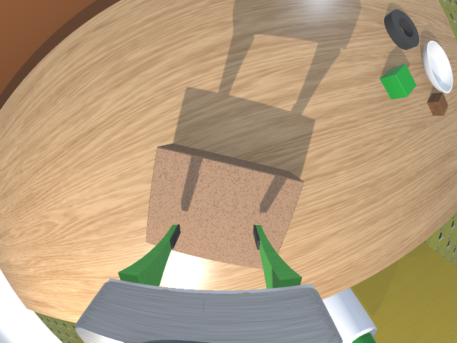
The camera's distance to the box @ (219, 203) comes out to 167 mm.
Depth-wise, the point at (381, 135) exceeds the block @ (398, 82) by 42 mm.
In the real scene, the block @ (398, 82) and the box @ (219, 203) are separated by 245 mm, point to point.
The z-distance from the camera to the bowl @ (429, 70) is 154 mm.
Looking at the point at (389, 270) and the point at (89, 234), what sits nearer the lens is the point at (89, 234).
